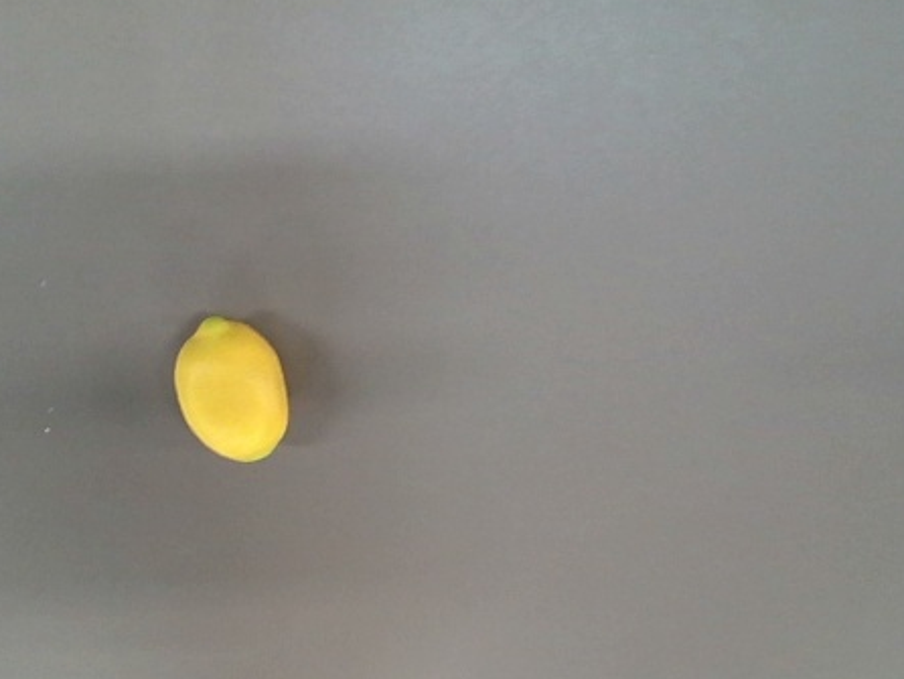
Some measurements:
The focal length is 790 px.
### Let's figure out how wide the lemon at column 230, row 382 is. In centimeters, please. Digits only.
6.3

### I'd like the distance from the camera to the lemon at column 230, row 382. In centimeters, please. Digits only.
45.4

